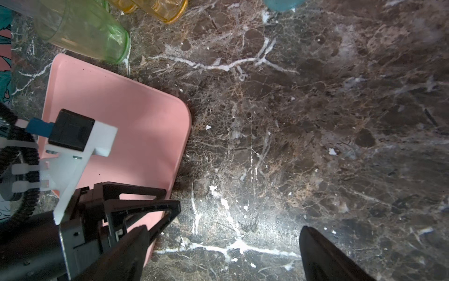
1. Is the green tumbler sitting left or right of the fingertips?
[A] right [B] left
[B]
2. How far apart are the fingertips and the pink tray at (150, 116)?
[A] 21.6 cm [B] 10.6 cm
[A]
3. How far forward must the end effector still travel before its fingertips draw even with the green tumbler?
[A] 18.8 cm [B] 10.6 cm
[A]
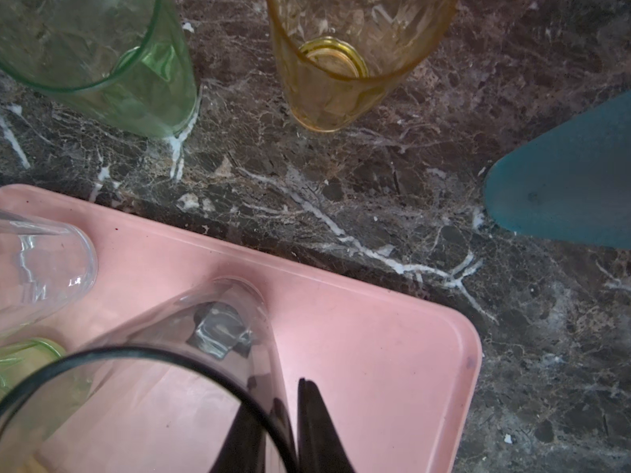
4. Is the salmon-pink tray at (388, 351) sitting left or right of the fingertips?
[A] right [B] left
[A]
5. How far apart are the fingertips and the amber tumbler?
[A] 40.8 cm [B] 22.5 cm
[B]
6. How far forward must the end effector still travel before its fingertips draw even with the salmon-pink tray?
[A] 8.9 cm [B] 38.8 cm [C] 18.5 cm
[A]
